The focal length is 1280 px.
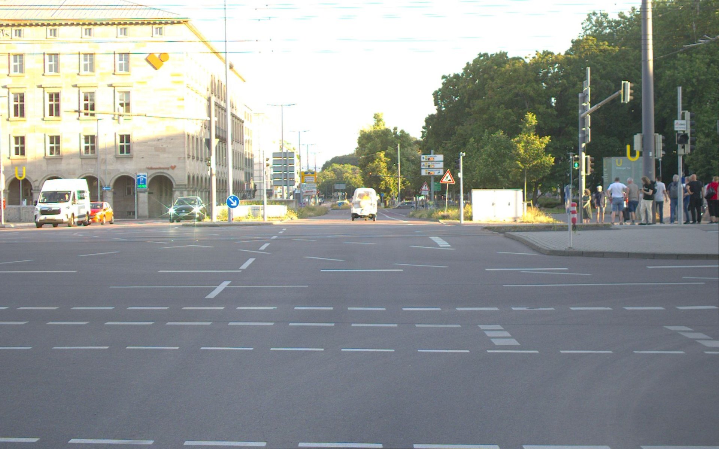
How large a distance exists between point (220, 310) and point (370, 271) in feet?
22.3

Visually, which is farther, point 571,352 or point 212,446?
point 571,352

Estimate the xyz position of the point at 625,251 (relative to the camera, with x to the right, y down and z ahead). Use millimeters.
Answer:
(5376, 628, 25667)

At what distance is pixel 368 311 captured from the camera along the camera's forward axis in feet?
53.3

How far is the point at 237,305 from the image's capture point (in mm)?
16830

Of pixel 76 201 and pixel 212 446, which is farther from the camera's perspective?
pixel 76 201

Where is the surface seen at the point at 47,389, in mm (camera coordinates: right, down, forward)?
(-2393, 1303, 9921)

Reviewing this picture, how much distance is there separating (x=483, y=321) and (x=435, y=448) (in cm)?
731

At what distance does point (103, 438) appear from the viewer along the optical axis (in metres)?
8.10

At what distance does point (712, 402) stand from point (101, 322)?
25.0ft

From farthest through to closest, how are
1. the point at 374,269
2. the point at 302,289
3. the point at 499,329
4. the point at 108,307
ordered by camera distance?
1. the point at 374,269
2. the point at 302,289
3. the point at 108,307
4. the point at 499,329

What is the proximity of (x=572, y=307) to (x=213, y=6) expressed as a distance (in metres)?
21.3

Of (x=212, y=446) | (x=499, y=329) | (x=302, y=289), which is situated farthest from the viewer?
(x=302, y=289)

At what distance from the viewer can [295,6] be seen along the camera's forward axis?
3577 centimetres

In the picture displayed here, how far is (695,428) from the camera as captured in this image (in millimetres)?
8719

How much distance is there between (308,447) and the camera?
26.1 ft

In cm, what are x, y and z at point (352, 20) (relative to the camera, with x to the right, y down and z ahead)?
(-14, -600, 3875)

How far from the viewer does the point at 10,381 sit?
10438mm

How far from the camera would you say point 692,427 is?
28.6 ft

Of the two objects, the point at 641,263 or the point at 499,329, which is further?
the point at 641,263

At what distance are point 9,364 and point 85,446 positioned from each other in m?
3.82

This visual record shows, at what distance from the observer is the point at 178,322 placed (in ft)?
49.0

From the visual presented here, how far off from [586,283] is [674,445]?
479 inches
